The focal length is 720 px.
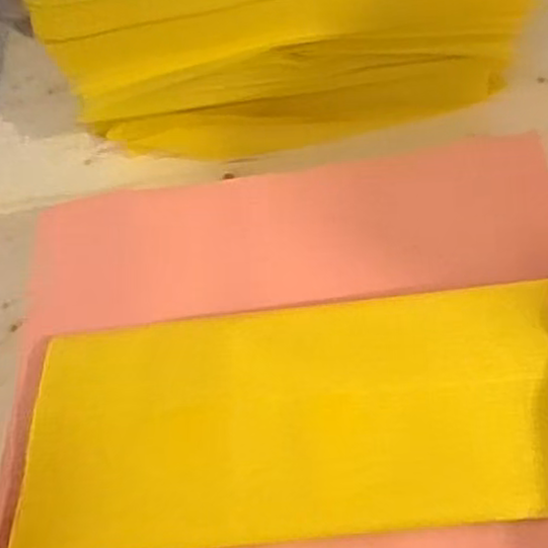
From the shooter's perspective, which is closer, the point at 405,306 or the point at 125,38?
the point at 405,306

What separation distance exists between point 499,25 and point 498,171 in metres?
0.150

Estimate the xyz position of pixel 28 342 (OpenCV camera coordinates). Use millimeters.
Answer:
(-151, 40, 487)

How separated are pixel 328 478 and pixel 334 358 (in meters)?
0.064

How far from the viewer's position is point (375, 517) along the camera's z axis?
40.0 cm

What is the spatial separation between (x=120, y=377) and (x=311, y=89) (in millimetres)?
308

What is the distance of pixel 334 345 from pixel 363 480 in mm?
74

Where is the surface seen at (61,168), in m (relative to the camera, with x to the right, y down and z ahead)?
(-0.187, -0.098, 0.672)

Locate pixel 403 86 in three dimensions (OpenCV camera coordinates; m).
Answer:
(0.116, -0.166, 0.610)

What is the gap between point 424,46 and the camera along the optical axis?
574mm

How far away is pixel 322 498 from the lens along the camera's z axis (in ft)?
1.316

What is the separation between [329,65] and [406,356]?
0.288m

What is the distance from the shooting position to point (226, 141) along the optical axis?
0.647m

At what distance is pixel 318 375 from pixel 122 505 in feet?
0.400

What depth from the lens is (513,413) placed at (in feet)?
1.300

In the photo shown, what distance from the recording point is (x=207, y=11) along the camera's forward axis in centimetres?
50.5

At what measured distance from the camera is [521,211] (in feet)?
1.552

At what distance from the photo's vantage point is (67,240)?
0.492 meters

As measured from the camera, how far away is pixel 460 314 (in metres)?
0.404
